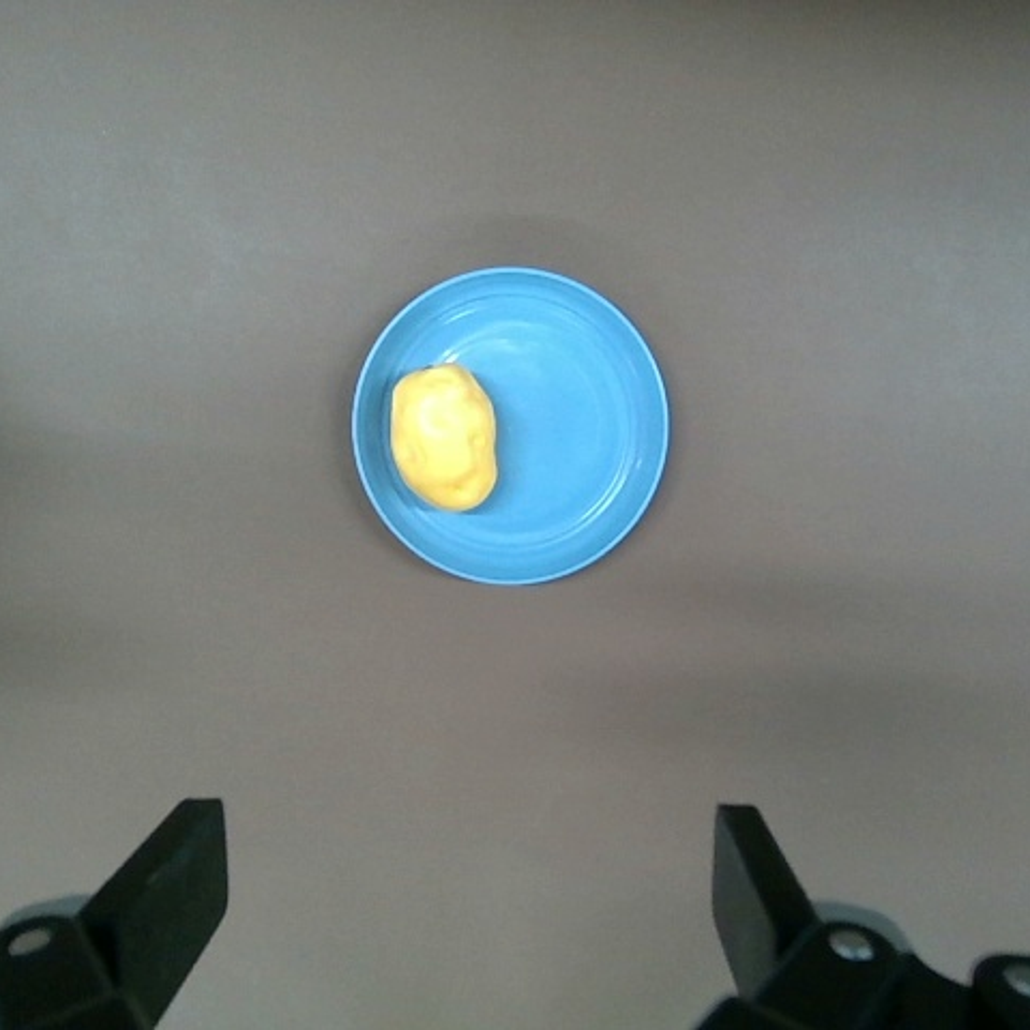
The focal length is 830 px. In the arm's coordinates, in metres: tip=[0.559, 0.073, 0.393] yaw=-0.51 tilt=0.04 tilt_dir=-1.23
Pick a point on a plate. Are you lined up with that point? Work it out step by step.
Plate: at (567, 374)
Where the gripper would land: (491, 524)
Error right in the image: about 0.051 m
Error up in the image: about 0.097 m
Image right, in the arm's axes = (cos(yaw), sin(yaw)) = (cos(-0.51), sin(-0.51)) = (0.873, -0.488)
Image up, in the arm's axes = (-sin(yaw), cos(yaw)) = (0.488, 0.873)
Move = error right * image right + error up * image up = 0.051 * (0.873, -0.488) + 0.097 * (0.488, 0.873) = (0.092, 0.060) m
New position = tip + move = (0.559, 0.073) + (0.092, 0.060) = (0.651, 0.133) m
Distance to move = sqrt(0.092^2 + 0.060^2) = 0.110 m
Lined up (within 0.02 m)? 0.110 >= 0.02, so no
